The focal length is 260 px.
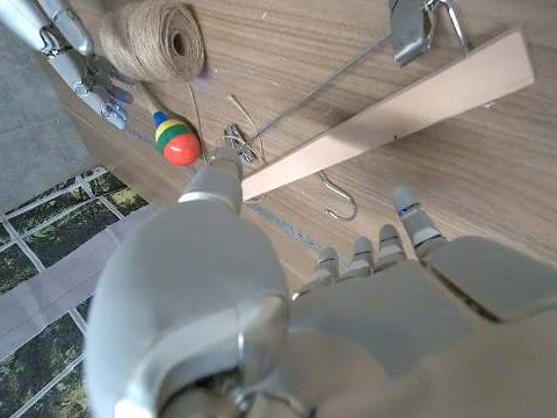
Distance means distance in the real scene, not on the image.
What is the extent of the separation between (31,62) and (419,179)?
0.986 meters

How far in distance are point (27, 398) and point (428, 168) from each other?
0.705 meters

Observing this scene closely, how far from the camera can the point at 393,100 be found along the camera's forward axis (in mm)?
191

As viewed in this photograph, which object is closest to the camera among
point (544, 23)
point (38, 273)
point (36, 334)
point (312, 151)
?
point (544, 23)

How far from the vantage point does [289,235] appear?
401mm

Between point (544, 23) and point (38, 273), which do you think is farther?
point (38, 273)

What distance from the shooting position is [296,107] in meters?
0.268

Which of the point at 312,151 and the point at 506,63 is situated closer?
the point at 506,63

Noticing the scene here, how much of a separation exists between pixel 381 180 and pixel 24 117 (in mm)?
981

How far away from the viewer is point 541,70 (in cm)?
14.1

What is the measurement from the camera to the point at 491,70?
0.150 meters

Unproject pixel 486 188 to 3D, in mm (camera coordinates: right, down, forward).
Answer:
(161, -14, 189)

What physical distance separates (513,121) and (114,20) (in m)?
0.395

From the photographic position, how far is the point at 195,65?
0.320 meters

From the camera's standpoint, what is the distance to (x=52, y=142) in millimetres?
840

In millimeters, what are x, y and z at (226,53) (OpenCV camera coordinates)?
(-56, -157, 294)

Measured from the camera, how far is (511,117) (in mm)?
160

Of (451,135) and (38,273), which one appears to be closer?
(451,135)

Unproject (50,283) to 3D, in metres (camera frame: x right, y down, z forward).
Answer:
(-0.525, 0.161, 0.632)

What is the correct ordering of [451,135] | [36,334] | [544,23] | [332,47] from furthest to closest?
[36,334] → [332,47] → [451,135] → [544,23]

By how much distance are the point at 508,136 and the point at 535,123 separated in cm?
1.4

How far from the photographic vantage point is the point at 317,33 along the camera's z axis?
0.710 feet

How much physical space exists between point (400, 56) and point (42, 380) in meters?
0.710
